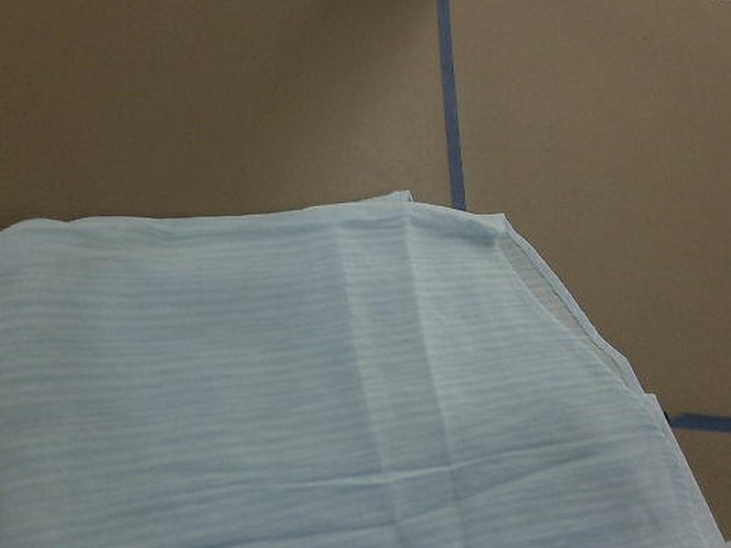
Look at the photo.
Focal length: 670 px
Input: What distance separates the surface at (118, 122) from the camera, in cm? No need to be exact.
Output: approx. 37 cm
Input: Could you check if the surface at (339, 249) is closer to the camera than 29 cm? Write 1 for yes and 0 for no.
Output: 0
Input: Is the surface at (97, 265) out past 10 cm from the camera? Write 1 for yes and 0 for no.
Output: 1
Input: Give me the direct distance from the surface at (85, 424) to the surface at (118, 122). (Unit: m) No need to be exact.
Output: approx. 0.17 m
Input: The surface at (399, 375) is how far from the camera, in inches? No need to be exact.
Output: approx. 13 in
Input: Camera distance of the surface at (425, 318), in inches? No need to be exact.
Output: approx. 14 in
